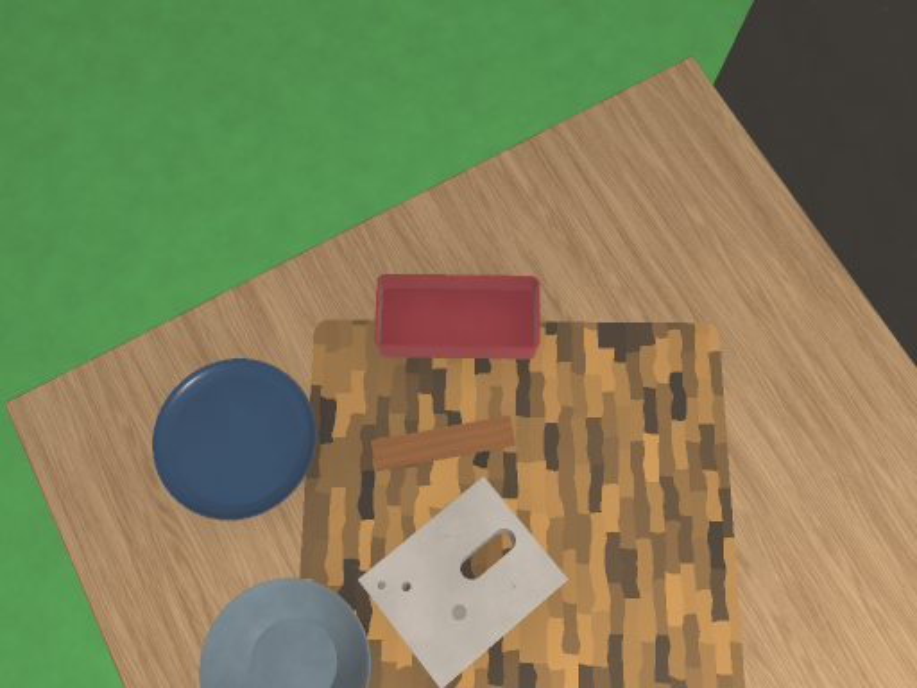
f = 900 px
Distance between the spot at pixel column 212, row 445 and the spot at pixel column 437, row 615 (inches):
11
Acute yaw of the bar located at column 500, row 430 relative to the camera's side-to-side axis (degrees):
11
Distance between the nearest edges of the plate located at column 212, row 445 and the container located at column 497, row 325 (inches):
3
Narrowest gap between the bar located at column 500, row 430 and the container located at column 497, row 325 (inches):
2
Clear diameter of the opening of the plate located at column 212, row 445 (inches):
6
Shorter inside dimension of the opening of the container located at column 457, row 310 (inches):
3
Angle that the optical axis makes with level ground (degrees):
74
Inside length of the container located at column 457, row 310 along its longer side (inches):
6
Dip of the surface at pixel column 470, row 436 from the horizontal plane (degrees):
0
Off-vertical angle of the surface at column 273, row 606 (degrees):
46
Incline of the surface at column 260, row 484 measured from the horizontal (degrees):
0
